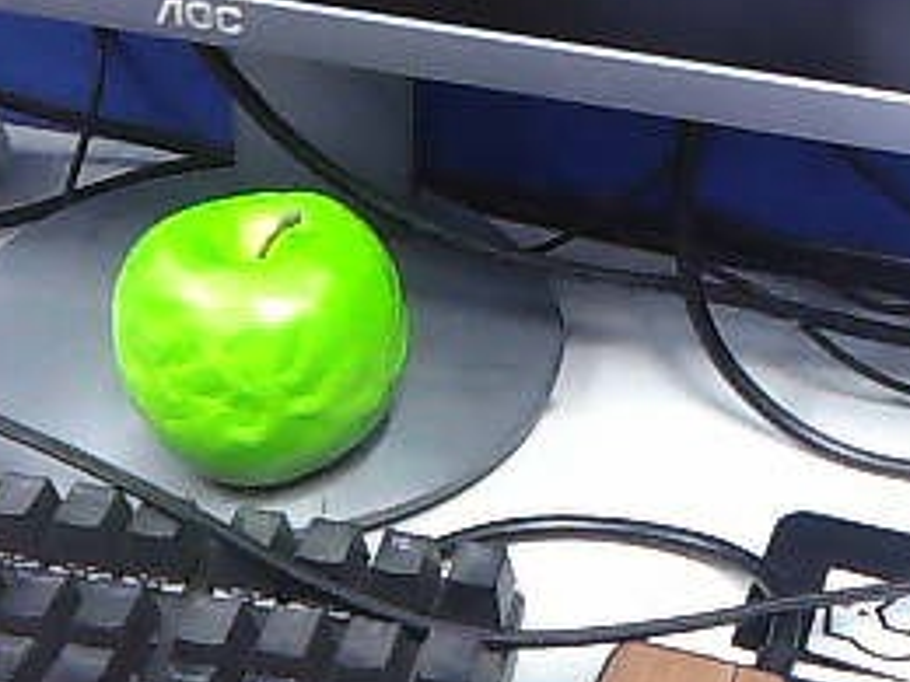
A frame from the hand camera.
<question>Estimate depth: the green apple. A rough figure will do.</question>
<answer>~0.42 m</answer>
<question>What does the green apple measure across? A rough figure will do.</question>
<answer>~0.08 m</answer>
